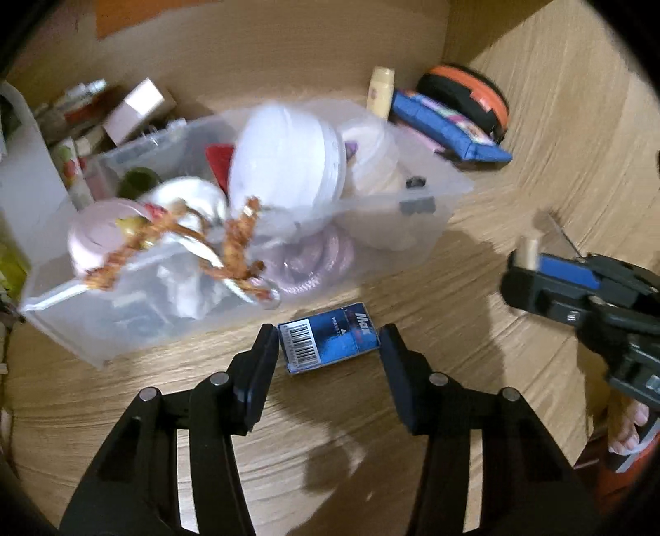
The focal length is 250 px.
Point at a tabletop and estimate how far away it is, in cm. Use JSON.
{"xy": [474, 288], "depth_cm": 17.2}
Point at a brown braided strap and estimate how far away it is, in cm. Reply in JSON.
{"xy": [235, 248], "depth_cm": 7.9}
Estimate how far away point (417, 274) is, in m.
0.177
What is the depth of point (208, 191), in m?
0.120
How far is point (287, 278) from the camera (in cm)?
12.6
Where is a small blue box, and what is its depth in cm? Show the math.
Position in the image: (328, 337)
Edge pixels: (321, 312), (335, 363)
Span in pixels = √((335 − 321)² + (363 − 312)²) = 53 px
Actual span ≈ 2.7 cm
Depth = focal length × actual span / span in pixels = 250 × 2.7 / 53 = 12.7 cm
